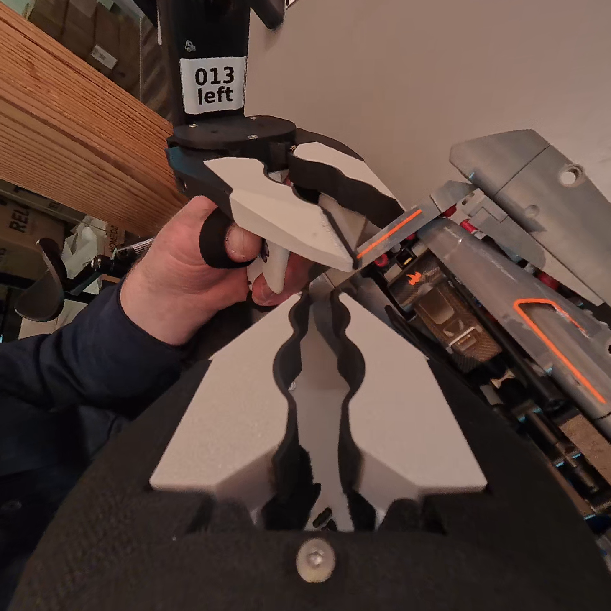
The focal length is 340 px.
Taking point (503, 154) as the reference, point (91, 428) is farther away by 25 cm.
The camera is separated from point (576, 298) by 11 cm.
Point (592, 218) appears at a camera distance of 11 cm.
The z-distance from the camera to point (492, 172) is 12 cm.
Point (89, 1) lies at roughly 329 cm from the camera.
